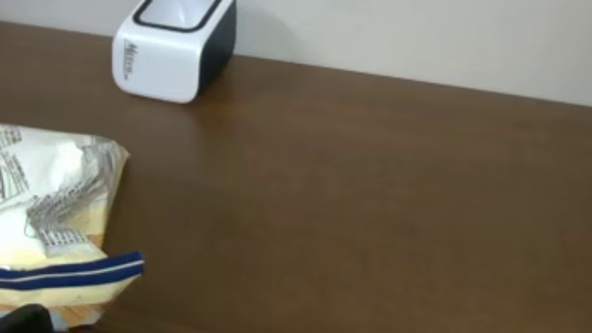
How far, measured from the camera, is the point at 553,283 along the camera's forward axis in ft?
1.183

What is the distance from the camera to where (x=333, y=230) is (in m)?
0.396

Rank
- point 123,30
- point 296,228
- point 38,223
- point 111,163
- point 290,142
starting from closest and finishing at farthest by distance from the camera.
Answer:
point 38,223, point 111,163, point 296,228, point 290,142, point 123,30

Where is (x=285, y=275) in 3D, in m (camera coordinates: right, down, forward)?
(-0.006, 0.067, 0.356)

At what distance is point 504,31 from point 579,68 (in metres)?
0.089

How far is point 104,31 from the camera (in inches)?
27.02

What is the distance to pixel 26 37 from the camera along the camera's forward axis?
2.189 feet

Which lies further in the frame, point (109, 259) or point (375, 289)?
point (375, 289)

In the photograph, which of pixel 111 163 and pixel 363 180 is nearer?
pixel 111 163

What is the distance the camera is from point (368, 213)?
413 millimetres

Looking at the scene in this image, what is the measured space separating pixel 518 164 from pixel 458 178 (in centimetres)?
6.5

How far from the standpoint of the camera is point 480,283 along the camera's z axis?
0.357 m

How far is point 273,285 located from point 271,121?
0.685ft

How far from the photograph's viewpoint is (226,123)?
515 millimetres

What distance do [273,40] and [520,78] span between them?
0.278 metres

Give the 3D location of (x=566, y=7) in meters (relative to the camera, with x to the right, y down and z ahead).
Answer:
(0.275, -0.161, 0.543)

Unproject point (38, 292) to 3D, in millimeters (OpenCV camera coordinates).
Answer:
(-117, 57, 264)

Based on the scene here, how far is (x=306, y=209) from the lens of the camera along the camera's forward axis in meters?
0.413

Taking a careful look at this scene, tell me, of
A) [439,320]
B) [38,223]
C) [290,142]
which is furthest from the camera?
[290,142]

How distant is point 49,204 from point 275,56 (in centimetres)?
40.5

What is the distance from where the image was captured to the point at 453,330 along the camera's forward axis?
32.5 cm

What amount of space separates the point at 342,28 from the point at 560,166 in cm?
27.0

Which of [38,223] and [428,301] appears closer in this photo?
[38,223]
